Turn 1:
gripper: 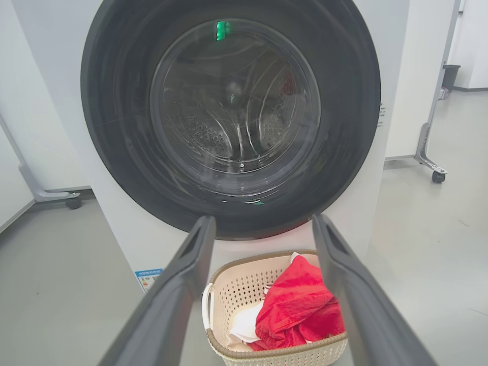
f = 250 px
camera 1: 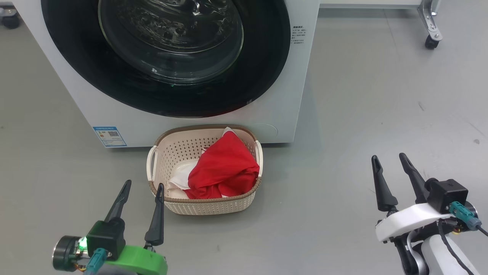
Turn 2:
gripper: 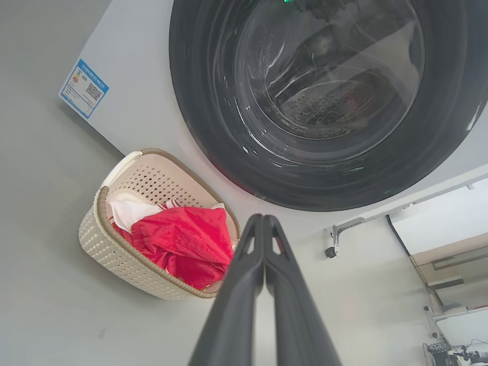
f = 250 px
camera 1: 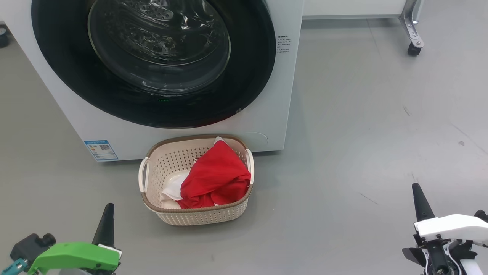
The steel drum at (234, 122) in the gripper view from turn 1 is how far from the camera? 18.6 inches
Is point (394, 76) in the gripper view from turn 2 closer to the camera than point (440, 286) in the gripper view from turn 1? Yes
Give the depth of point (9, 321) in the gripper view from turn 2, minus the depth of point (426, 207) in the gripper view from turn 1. -21.1 inches
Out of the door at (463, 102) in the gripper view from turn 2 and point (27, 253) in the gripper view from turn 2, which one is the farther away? Point (27, 253) in the gripper view from turn 2
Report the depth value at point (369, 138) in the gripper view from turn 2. 16.3 inches
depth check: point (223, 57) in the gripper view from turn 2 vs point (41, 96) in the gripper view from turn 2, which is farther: Point (41, 96) in the gripper view from turn 2
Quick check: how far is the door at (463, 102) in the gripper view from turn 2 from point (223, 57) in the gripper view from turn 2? 13.5 inches
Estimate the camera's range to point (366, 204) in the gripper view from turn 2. 17.1 inches
